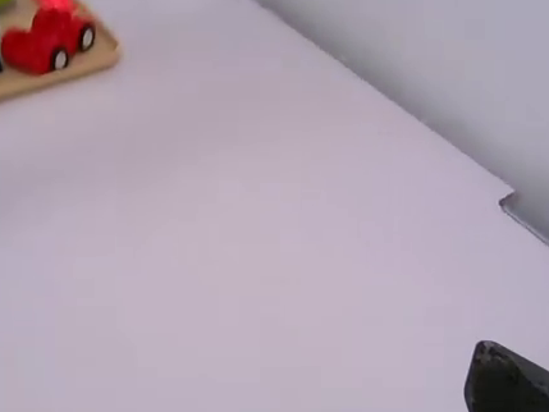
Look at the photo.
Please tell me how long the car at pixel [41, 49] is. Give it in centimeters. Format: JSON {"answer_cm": 9.1}
